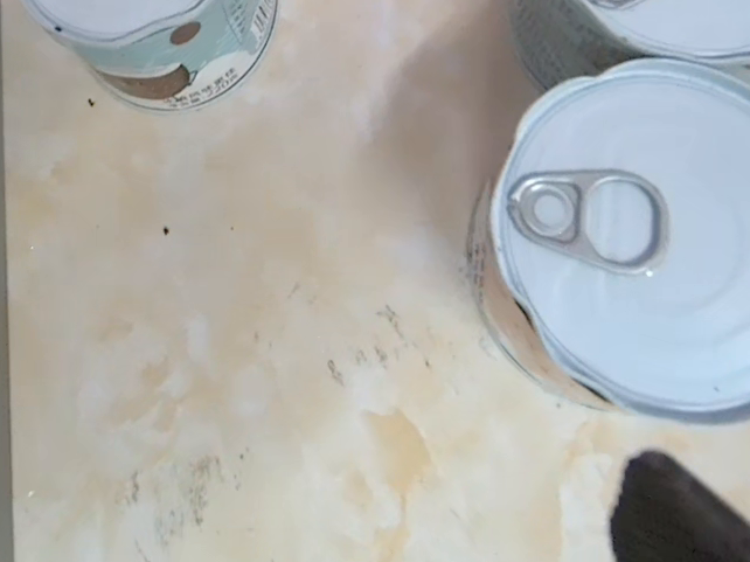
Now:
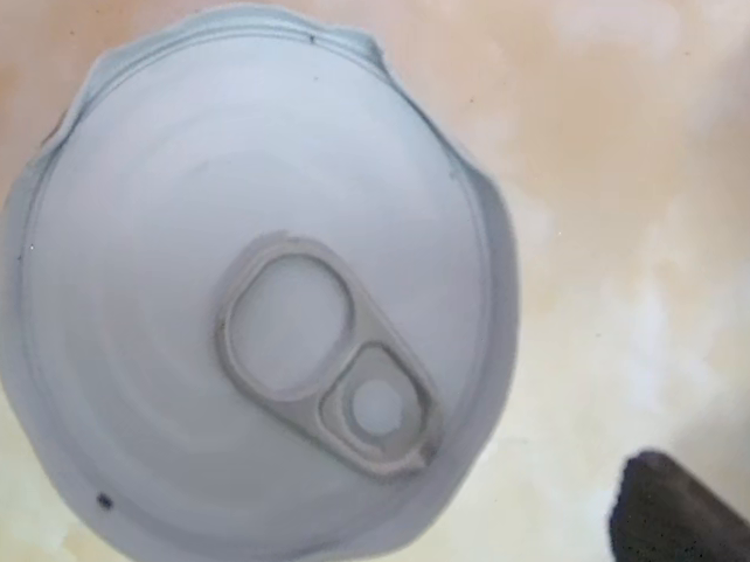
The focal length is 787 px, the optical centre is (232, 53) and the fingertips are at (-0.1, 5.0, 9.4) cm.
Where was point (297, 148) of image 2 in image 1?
out of view
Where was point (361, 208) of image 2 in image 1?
out of view
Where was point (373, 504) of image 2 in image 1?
[186, 4]
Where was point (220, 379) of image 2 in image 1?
out of view
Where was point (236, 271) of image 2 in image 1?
out of view
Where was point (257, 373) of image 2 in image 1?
out of view
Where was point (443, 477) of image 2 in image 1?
out of view
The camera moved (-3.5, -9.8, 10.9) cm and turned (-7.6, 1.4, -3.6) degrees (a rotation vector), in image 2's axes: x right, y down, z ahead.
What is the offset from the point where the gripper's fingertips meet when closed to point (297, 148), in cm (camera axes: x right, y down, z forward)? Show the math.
Match in image 1: out of view, so can't triangulate
Estimated depth ≈ 11.5 cm
Right of the camera = (x - centre x) · depth / focal length = (297 - 232) · 11.5 / 787 = 0.9 cm
Down from the camera = (y - centre y) · depth / focal length = (148 - 53) · 11.5 / 787 = 1.4 cm
Offset = (right, down, depth) - fingertips = (0.9, 1.4, 11.5) - (-0.1, 5.0, 9.4) = (1.0, -3.6, 2.1) cm
Between the fingers? no
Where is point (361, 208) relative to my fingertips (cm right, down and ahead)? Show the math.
Match in image 1: out of view, so can't triangulate
Estimated depth ≈ 11.2 cm
Right of the camera = (x - centre x) · depth / focal length = (361 - 232) · 11.2 / 787 = 1.8 cm
Down from the camera = (y - centre y) · depth / focal length = (208 - 53) · 11.2 / 787 = 2.2 cm
Offset = (right, down, depth) - fingertips = (1.8, 2.2, 11.2) - (-0.1, 5.0, 9.4) = (1.9, -2.8, 1.8) cm
Between the fingers? no
